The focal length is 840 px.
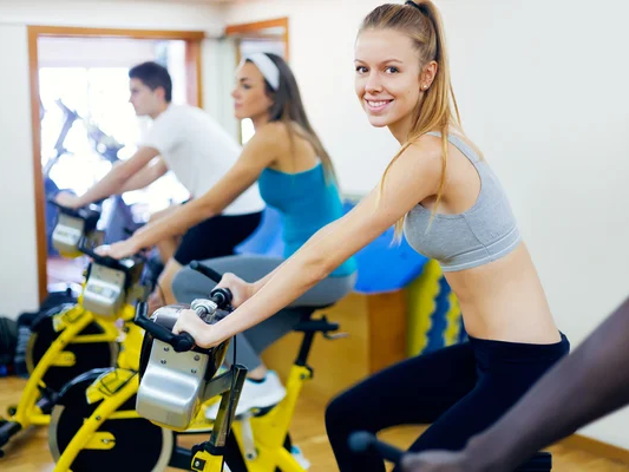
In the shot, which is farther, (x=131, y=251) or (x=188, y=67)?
(x=188, y=67)

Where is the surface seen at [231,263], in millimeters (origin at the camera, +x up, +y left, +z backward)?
(-88, 263, -2667)

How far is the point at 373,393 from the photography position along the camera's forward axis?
5.89ft

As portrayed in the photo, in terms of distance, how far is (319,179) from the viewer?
2742mm

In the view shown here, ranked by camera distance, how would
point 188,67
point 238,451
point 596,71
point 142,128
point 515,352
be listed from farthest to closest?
point 142,128 → point 188,67 → point 596,71 → point 238,451 → point 515,352

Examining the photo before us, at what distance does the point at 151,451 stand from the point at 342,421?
101 centimetres

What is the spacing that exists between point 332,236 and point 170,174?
256 inches

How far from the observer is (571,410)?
86 cm

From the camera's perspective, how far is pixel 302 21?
191 inches

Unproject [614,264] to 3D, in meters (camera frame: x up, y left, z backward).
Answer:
(-0.11, -1.14, -3.17)

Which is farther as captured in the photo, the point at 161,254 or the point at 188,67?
the point at 188,67

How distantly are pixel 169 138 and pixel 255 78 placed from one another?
2.56ft

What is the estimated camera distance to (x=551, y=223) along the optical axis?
11.2 feet

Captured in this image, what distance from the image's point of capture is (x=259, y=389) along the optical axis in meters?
2.60

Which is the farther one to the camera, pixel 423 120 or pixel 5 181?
pixel 5 181

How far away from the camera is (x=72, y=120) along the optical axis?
25.5ft

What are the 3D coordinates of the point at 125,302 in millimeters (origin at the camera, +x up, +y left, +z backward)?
(-233, 659, -2923)

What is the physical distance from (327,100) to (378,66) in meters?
3.10

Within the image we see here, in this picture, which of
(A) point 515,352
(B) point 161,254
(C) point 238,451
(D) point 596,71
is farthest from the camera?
(B) point 161,254

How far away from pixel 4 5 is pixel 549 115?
3.18 meters

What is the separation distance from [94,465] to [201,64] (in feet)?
11.8

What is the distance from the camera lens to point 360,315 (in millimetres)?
3794

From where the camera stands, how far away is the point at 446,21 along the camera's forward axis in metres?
3.83
